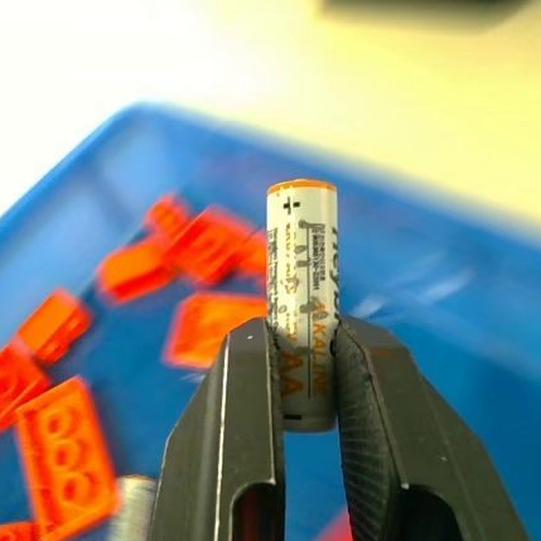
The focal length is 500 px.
Input: Does a band rising from the image's bottom edge touch the orange block seen at (63, 447) before it touches the battery seen at (302, 207)?
Output: Yes
Input: If someone blew on the orange block seen at (63, 447) from the side facing away from the middle of the photo, which way would it drift in the image, left or right?
Output: Right
Input: If a divider were set up midway between the battery seen at (302, 207) and the orange block seen at (63, 447), which compartment would the battery seen at (302, 207) end up in, from the camera's view: left or right?
Output: Right
Input: If y counts upward from the bottom of the image, does min(y of the battery seen at (302, 207), y of the orange block seen at (63, 447)) equal the y of the battery seen at (302, 207)?
Output: No
Input: If a sonar at the camera pinged, whose echo would come back first, the battery seen at (302, 207) or the orange block seen at (63, 447)?
Output: The battery
